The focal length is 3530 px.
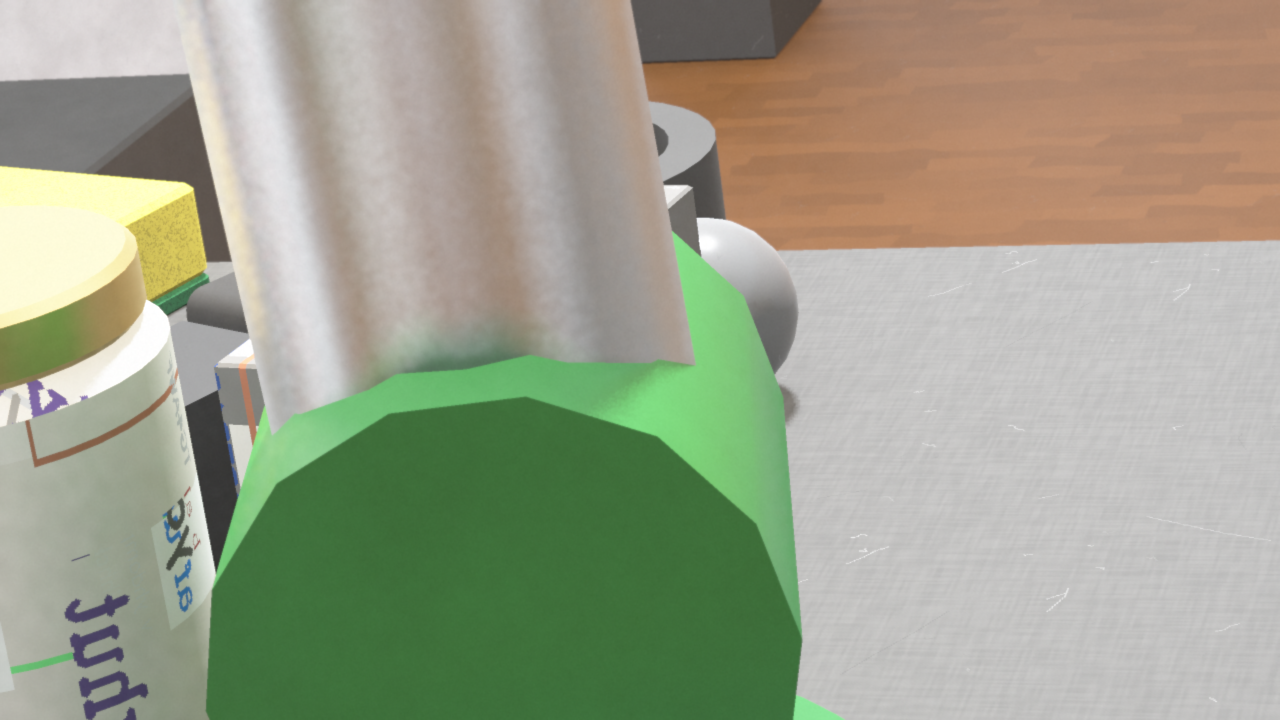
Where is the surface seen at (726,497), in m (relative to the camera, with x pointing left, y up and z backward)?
(-0.014, -0.022, -0.574)

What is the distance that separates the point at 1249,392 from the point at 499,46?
37.7cm

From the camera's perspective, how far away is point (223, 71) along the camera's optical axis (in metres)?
0.578

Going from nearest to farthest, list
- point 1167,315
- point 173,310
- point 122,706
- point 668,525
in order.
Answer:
point 668,525 < point 122,706 < point 1167,315 < point 173,310

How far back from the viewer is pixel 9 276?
0.689m

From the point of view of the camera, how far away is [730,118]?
3.656 metres

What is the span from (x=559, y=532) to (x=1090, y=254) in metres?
0.453

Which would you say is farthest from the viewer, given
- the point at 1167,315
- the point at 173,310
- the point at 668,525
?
the point at 173,310

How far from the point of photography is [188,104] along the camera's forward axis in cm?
252.4

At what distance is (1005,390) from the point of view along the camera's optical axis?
0.917 metres

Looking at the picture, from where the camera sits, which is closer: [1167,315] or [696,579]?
[696,579]

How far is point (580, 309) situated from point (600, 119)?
0.032 metres

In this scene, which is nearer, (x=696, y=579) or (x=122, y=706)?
(x=696, y=579)

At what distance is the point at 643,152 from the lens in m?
0.597

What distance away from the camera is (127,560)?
2.269ft

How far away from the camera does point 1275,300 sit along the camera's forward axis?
952 mm

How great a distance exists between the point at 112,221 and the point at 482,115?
0.542ft

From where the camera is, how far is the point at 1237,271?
3.201ft

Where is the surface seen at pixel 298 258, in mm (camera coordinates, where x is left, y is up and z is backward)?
(57, 17, -585)

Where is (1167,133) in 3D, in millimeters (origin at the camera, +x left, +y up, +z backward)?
(-512, 220, -3431)

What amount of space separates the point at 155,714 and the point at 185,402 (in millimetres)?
163
